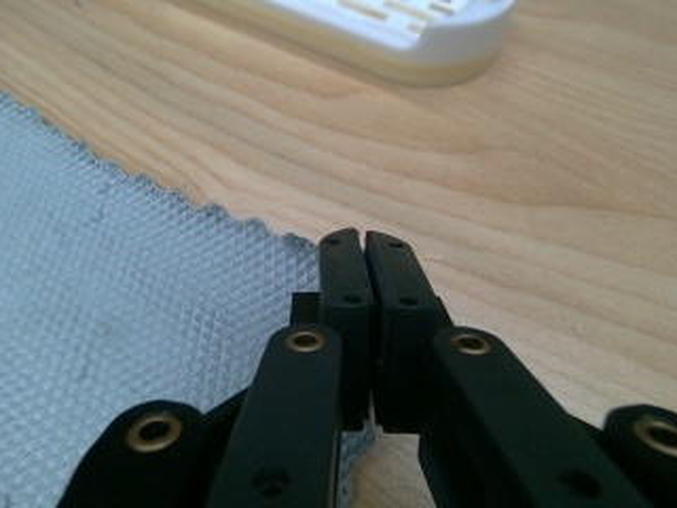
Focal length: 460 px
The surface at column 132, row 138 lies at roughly 15.5cm from the camera.
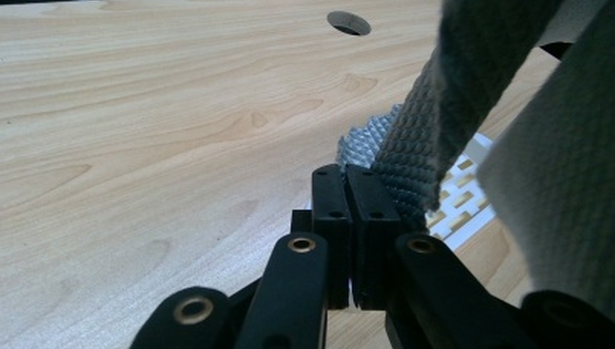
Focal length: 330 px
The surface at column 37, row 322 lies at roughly 13.4cm from the camera.
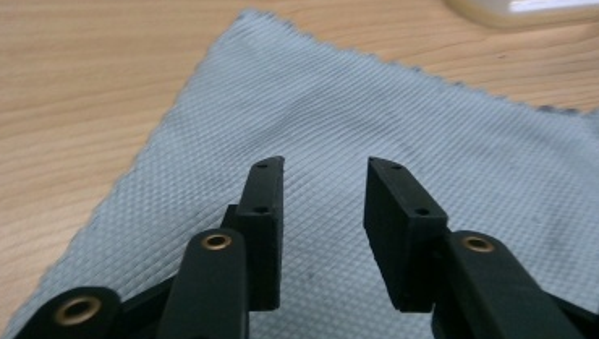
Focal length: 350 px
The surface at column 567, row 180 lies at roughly 18.3cm from the camera.
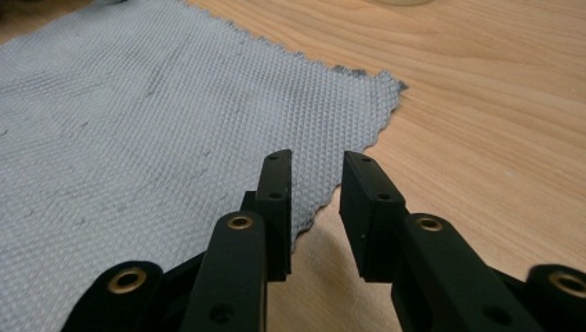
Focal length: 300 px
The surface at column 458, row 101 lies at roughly 15.9cm from the camera.
